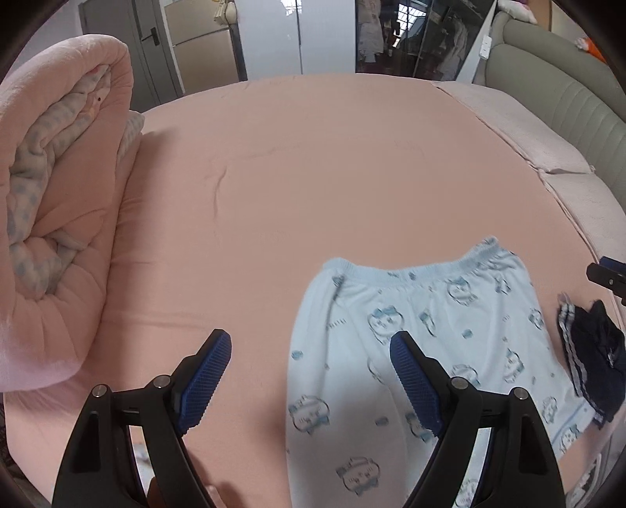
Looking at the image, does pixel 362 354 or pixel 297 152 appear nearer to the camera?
pixel 362 354

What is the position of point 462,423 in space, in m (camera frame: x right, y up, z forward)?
(0.045, -0.048, 0.048)

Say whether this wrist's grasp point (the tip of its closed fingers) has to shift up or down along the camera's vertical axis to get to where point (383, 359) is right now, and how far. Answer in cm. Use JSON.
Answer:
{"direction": "down", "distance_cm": 5.6}

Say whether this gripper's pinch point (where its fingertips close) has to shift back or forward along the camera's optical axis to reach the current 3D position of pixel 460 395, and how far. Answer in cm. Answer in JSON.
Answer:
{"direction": "back", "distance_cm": 7.0}

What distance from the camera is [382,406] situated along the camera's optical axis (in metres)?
0.18

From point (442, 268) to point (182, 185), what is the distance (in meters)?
0.43

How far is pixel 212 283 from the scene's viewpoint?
26.9cm

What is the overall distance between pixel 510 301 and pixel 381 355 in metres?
0.19

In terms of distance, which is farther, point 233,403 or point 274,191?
point 274,191

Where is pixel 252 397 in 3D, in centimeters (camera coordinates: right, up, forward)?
(-5.6, -13.3, 20.2)

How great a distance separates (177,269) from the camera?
28.1 cm

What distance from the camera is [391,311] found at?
224mm

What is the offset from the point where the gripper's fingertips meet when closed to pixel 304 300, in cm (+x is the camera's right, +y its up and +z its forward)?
(-0.5, -0.4, 10.2)

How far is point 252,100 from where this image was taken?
0.57 m

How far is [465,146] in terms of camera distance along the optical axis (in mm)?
422

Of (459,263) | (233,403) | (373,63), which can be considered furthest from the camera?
(373,63)

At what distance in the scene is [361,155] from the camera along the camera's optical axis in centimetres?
38.8

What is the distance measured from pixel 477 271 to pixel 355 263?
0.520 ft

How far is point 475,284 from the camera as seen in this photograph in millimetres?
238

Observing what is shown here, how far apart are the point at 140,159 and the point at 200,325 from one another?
0.50 metres

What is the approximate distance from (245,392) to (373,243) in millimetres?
226

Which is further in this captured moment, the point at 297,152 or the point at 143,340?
the point at 297,152

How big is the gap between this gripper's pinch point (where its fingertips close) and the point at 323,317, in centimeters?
9.6

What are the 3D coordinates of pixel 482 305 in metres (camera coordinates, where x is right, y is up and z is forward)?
(0.203, -0.052, 0.225)

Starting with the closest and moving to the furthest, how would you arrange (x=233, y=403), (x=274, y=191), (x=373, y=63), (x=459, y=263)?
(x=233, y=403), (x=459, y=263), (x=274, y=191), (x=373, y=63)

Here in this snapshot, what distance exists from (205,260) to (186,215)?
0.10m

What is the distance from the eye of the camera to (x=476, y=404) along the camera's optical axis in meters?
0.05
